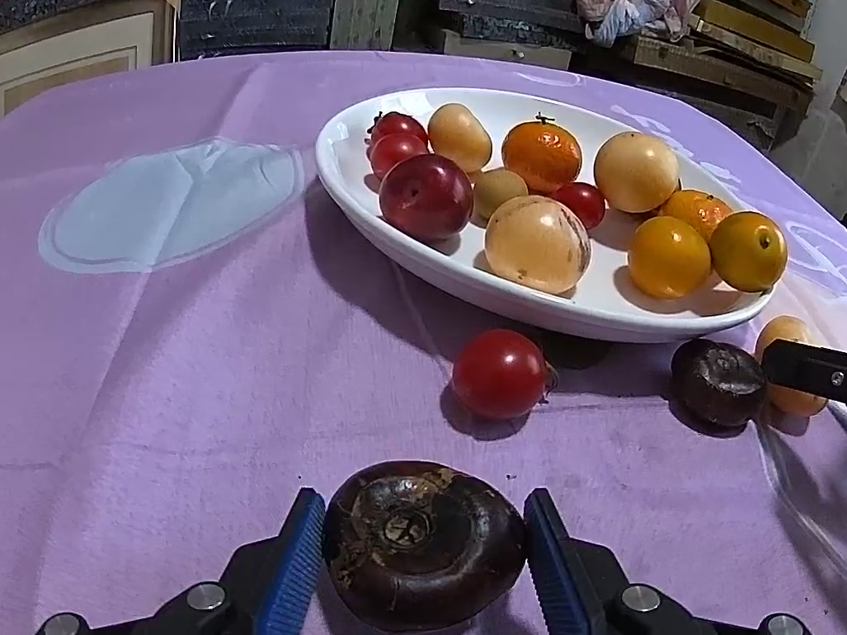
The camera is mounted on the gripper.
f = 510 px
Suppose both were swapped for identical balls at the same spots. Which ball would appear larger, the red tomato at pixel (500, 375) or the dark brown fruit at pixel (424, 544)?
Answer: The dark brown fruit
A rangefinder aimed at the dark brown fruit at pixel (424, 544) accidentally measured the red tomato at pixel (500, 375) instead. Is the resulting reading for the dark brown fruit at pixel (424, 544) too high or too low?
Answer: Too high
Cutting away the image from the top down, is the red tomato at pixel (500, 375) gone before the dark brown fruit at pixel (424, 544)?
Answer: Yes
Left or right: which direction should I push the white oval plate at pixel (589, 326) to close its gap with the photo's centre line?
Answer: Left
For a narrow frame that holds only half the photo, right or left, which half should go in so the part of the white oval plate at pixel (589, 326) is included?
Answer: Right
